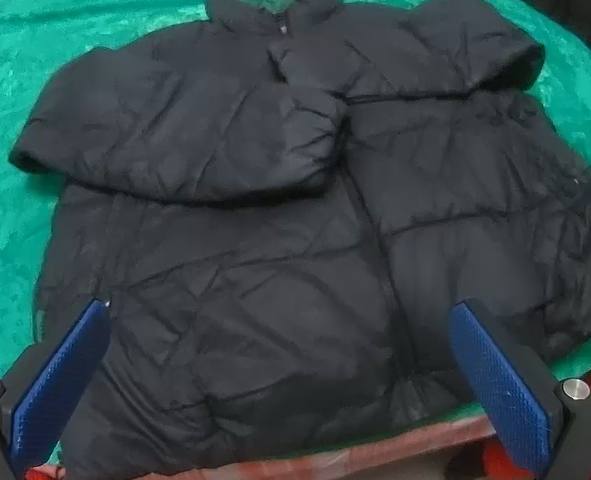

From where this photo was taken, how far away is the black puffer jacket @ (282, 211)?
I'd estimate 30.5 cm.

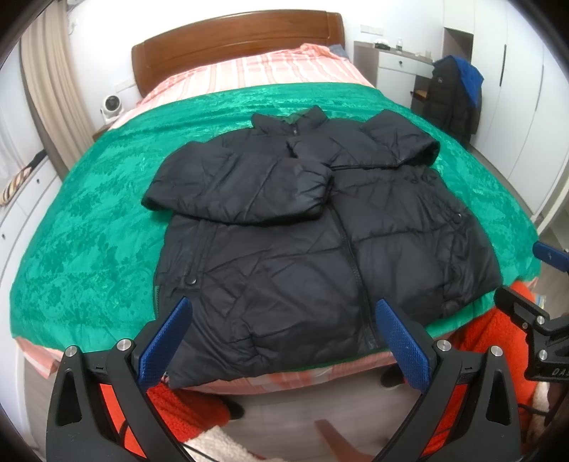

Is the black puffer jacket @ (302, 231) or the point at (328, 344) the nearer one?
The nearer one is the point at (328, 344).

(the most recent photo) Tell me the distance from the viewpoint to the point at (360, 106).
It's 70.5 cm away.

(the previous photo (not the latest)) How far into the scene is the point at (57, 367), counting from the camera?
The point at (57, 367) sits about 8.0 cm away.

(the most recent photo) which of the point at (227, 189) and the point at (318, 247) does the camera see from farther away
The point at (227, 189), I'd say.

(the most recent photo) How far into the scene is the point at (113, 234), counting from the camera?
About 35.7 cm from the camera.

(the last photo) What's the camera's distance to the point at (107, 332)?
23.1 cm, roughly.

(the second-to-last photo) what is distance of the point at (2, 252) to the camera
32.1 cm from the camera.

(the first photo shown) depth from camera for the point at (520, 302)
It's about 26.2 cm away.

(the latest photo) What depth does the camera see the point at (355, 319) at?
Close to 22.3 cm.

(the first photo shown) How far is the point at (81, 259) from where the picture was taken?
That's 29.2 cm.

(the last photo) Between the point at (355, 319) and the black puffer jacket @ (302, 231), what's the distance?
Roughly 12.8 cm.

